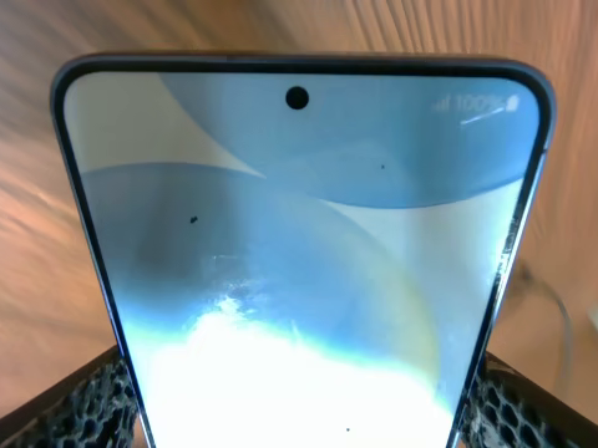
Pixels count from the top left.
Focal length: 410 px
### Camera-to-phone at (300, 249) range?
[A] 10.5cm
[B] 16.5cm
[C] 6.7cm
[D] 26.0cm
C

### How far is pixel (265, 173) from me, looking through this camera?
[A] 12.9cm
[B] 27.1cm
[C] 6.1cm
C

### Find the depth of pixel (334, 406).
[A] 13.9cm
[B] 23.0cm
[C] 8.4cm
C

### Please report the distance between the lens and pixel (482, 285).
[A] 4.2cm
[B] 6.9cm
[C] 18.1cm
[D] 11.2cm
B

